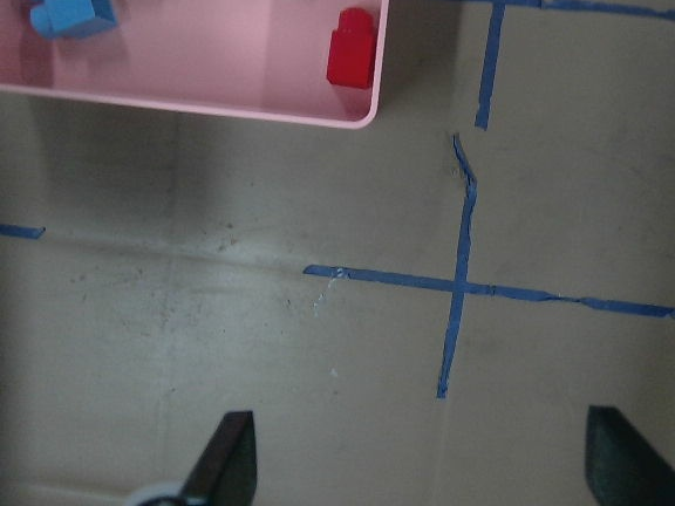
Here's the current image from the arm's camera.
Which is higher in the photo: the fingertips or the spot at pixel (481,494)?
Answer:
The fingertips are higher in the photo.
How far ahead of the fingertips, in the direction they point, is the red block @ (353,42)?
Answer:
Around 11in forward.
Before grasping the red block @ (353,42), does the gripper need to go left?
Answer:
yes
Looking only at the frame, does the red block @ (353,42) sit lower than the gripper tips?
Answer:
No.
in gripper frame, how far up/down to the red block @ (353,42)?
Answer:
Move 7in up.
